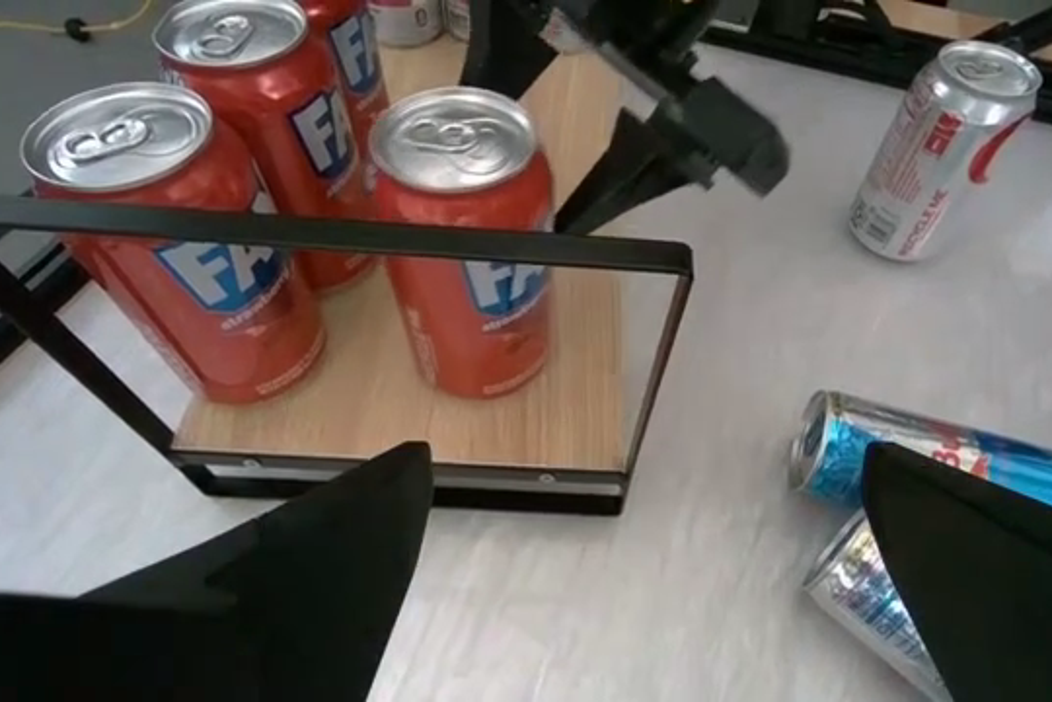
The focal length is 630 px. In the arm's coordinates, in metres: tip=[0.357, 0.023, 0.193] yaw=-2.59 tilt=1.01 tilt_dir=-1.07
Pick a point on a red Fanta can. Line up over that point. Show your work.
Red Fanta can: at (242, 55)
Spot straight below the gripper: (572, 687)
Error right in the picture ≈ -0.132 m
Error up in the picture ≈ 0.171 m
Picture right, in the arm's axes = (cos(yaw), sin(yaw)) = (cos(-2.59), sin(-2.59)) = (-0.852, -0.524)
Picture up, in the arm's axes = (-sin(yaw), cos(yaw)) = (0.524, -0.852)
Move = error right × picture right + error up × picture up = -0.132 × (-0.852, -0.524) + 0.171 × (0.524, -0.852) = (0.202, -0.077) m
New position = tip + move = (0.357, 0.023) + (0.202, -0.077) = (0.559, -0.054) m
Distance to move = √(0.202² + (-0.077)²) = 0.216 m
Already lined up (within 0.02 m)? 0.216 ≥ 0.02, so no
